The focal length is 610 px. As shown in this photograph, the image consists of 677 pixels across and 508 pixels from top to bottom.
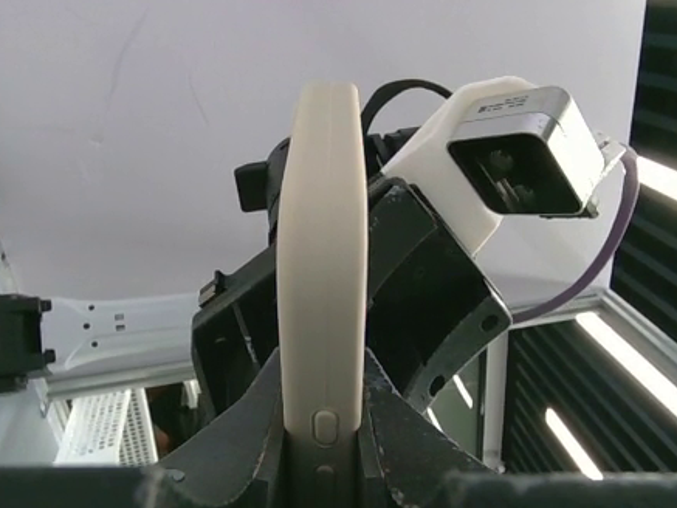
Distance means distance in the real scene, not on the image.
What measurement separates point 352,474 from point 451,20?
2.612ft

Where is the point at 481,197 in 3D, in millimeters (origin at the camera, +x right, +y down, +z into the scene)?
(57, -22, 246)

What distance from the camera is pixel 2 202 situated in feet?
2.662

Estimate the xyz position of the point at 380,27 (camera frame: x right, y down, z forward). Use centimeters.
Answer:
(5.4, -29.1, 79.8)

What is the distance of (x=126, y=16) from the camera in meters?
0.746

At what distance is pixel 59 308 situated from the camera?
55.0 centimetres

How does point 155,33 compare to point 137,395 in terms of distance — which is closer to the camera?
point 155,33

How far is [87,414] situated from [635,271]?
104.96 inches

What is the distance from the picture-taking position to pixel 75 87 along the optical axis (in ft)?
2.524

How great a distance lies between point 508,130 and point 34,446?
830 millimetres

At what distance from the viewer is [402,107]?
84.1cm

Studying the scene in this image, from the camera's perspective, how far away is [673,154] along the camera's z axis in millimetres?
2635

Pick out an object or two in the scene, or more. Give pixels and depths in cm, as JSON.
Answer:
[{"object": "case", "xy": [330, 291], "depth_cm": 9.2}]

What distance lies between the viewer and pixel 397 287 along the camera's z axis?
9.22 inches

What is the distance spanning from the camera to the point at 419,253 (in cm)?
23.4

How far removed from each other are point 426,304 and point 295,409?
5.68 inches

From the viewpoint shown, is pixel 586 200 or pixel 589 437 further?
pixel 589 437

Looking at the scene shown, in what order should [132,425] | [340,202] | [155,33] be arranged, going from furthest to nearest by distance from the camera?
1. [132,425]
2. [155,33]
3. [340,202]
